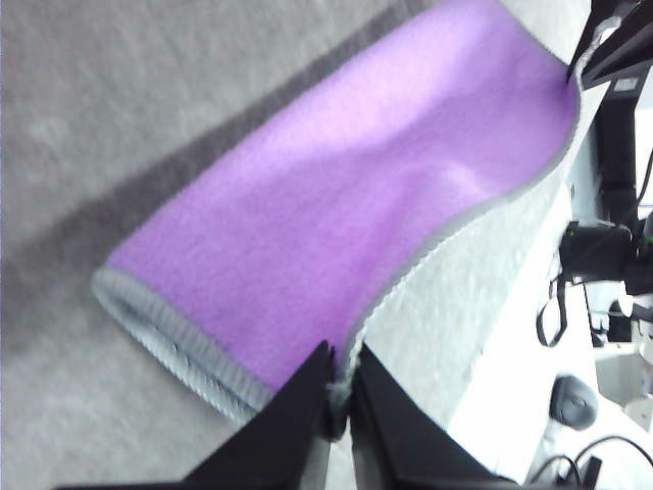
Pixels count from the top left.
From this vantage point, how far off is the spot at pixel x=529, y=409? 483 mm.
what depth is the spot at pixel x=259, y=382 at 115 mm.
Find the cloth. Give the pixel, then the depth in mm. x=357, y=214, 144 mm
